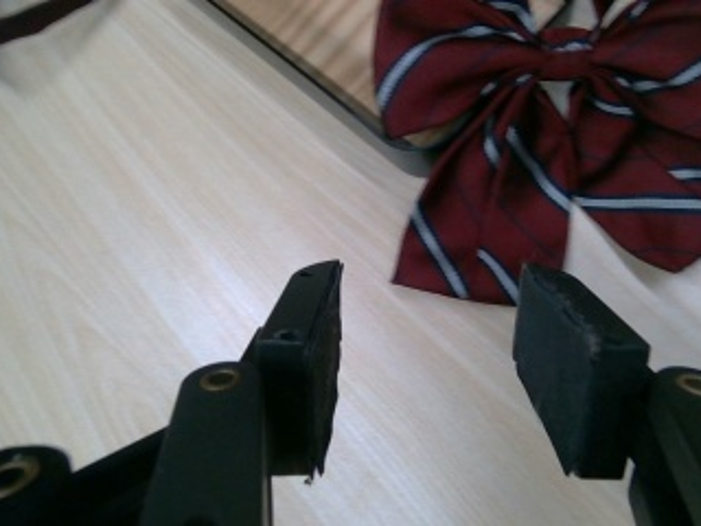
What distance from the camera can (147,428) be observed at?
218 mm

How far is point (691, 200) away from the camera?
162 millimetres

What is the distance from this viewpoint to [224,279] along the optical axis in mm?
222

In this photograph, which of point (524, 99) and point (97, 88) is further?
point (97, 88)

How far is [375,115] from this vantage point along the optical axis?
204mm

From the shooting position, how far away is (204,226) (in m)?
0.23

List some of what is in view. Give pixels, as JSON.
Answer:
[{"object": "red striped bow tie", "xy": [579, 121]}]

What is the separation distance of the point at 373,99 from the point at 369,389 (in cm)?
12.2

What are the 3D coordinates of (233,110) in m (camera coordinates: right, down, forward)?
(-0.058, -0.075, 0.240)

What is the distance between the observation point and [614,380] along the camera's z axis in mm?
67

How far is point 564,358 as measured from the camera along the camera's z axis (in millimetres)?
77

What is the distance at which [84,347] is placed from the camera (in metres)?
0.24

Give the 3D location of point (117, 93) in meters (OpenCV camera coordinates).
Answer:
(-0.126, -0.092, 0.266)

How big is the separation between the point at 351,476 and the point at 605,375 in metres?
0.14

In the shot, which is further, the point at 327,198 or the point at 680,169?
the point at 327,198

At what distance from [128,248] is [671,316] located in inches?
9.42

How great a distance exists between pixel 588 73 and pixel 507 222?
59 millimetres

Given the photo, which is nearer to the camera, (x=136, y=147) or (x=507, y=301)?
(x=507, y=301)
